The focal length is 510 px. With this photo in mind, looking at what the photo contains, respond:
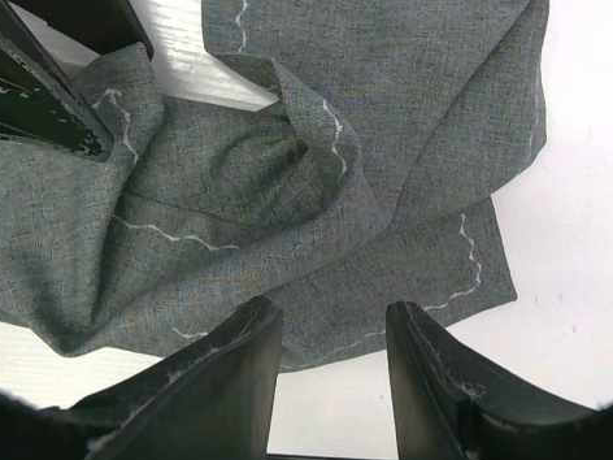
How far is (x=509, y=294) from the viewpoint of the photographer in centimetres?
33.3

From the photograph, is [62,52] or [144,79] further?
[62,52]

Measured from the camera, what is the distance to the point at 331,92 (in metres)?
0.281

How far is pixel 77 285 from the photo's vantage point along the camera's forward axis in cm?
26.3

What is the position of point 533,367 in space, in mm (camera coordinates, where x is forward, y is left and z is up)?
(353, -163, -99)

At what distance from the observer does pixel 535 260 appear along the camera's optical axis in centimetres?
33.5

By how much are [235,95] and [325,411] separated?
21.1 cm

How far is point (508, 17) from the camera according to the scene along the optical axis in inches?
10.53

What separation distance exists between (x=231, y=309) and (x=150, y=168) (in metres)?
0.088

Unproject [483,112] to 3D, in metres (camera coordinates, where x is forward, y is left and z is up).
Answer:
(0.291, -0.103, 0.068)

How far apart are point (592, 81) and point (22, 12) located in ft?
1.081

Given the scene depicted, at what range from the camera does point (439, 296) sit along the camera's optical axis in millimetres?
331

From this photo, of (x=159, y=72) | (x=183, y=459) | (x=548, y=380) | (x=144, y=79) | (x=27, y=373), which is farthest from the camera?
(x=548, y=380)

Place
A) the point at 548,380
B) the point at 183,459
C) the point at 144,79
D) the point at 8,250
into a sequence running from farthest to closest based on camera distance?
the point at 548,380
the point at 8,250
the point at 144,79
the point at 183,459

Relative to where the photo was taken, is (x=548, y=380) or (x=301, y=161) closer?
(x=301, y=161)

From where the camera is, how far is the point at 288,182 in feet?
0.942

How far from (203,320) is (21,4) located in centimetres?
16.4

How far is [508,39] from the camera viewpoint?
0.912ft

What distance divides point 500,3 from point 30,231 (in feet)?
0.893

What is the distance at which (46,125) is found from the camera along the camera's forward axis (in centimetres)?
19.6

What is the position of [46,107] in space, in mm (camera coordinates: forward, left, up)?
(189, 93, 44)

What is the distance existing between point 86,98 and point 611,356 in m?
0.381

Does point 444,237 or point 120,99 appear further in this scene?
point 444,237
